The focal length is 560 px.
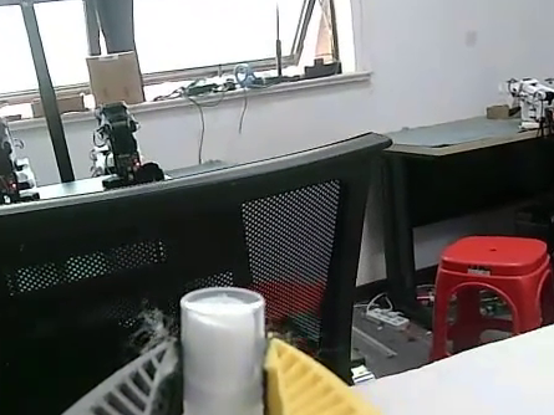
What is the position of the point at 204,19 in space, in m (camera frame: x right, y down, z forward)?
(-0.284, -0.737, 2.238)

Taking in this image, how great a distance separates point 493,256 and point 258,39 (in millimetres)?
1228

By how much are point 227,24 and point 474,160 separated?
115.2 centimetres

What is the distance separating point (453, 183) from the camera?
2426 mm

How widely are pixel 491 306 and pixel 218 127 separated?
115.5 cm

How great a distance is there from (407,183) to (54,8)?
1473mm

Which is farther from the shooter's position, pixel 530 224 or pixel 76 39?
pixel 530 224

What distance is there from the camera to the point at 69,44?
2.018 metres

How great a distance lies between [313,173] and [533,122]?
2203 mm

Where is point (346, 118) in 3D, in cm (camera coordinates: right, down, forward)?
(29.1, -37.4, 244.6)

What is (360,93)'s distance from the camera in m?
2.447

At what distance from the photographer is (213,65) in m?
2.293

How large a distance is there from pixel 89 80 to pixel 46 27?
22.6 centimetres

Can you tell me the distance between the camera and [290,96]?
2308 mm

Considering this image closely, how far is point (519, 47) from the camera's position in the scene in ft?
8.862

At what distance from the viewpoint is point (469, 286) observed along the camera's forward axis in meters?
1.857

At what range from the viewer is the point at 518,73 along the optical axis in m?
2.732

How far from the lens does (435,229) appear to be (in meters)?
2.461

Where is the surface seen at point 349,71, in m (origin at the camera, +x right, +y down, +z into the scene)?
(0.298, -0.568, 2.436)

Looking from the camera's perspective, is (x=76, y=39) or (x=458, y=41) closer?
(x=76, y=39)

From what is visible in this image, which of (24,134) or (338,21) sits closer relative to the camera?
(24,134)
